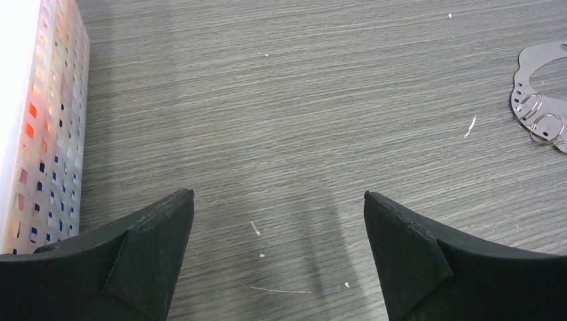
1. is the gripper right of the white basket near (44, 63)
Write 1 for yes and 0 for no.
1
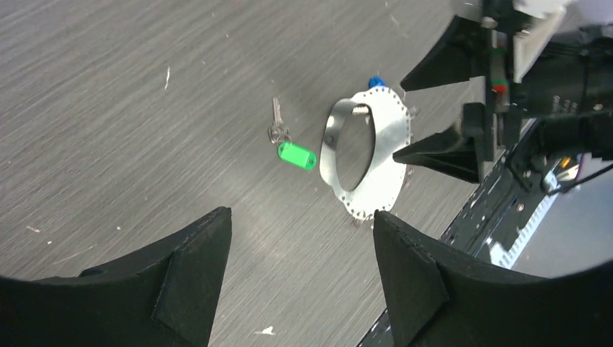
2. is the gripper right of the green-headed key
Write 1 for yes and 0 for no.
1
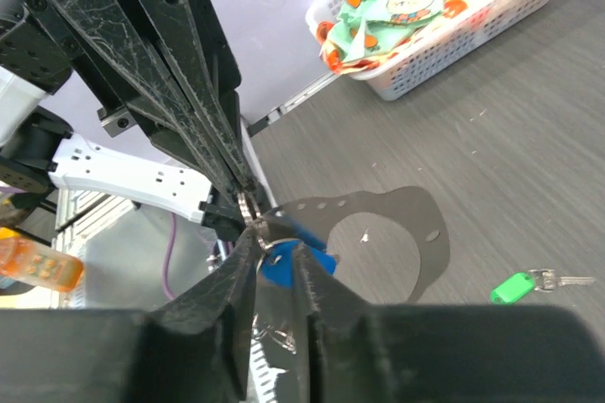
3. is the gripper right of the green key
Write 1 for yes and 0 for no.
0
